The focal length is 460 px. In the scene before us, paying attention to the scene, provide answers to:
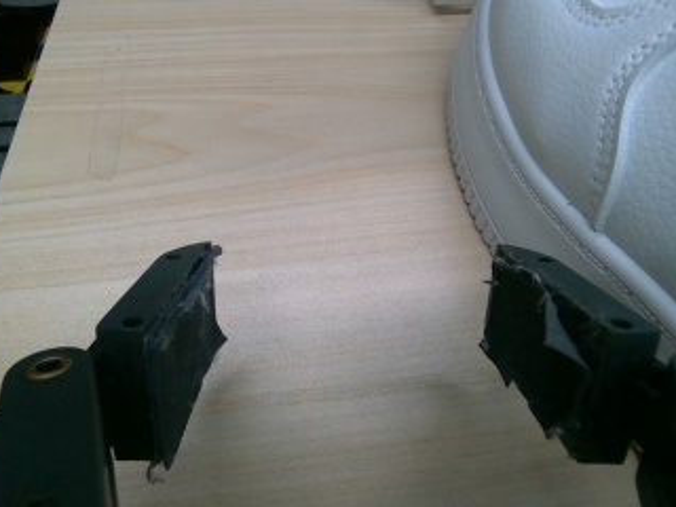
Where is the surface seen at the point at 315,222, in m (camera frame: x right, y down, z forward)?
(-0.007, -0.009, 0.140)

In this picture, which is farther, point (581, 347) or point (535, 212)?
point (535, 212)

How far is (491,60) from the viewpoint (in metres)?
0.143

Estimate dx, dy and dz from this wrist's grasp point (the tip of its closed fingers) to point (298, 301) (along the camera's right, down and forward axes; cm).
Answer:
(-1.4, 0.5, 1.0)

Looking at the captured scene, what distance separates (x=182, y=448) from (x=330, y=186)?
8.7 centimetres

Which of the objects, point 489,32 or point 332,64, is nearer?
point 489,32

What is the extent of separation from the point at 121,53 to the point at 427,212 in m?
0.141

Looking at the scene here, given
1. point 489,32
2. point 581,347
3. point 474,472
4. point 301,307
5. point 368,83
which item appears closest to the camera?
point 581,347

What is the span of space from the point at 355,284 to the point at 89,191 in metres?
0.089

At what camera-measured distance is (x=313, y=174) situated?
0.497 feet

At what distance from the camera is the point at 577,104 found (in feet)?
0.368

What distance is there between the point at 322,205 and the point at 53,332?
0.269 ft

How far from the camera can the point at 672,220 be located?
9.4 centimetres

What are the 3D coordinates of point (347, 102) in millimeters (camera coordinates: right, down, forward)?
(3, -57, 175)

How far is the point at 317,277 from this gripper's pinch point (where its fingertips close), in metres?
0.018

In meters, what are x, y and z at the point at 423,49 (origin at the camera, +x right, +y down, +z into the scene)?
(0.037, -0.088, 0.199)

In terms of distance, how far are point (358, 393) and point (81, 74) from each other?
161 millimetres

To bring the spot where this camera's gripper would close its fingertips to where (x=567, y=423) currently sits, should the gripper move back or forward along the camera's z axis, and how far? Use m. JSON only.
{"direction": "back", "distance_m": 0.039}

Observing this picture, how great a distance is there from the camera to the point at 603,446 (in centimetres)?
7.1

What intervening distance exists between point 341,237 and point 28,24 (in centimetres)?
135.4

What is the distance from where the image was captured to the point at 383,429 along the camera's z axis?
106mm

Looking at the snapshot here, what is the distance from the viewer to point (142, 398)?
0.208ft

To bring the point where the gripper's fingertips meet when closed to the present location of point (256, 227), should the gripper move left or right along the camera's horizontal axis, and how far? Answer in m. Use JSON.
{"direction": "left", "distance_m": 0.028}

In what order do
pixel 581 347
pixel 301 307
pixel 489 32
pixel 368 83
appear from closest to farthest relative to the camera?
1. pixel 581 347
2. pixel 301 307
3. pixel 489 32
4. pixel 368 83

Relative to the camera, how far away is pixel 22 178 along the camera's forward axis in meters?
0.141

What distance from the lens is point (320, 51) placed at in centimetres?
19.3

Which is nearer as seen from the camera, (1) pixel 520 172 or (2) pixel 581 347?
(2) pixel 581 347
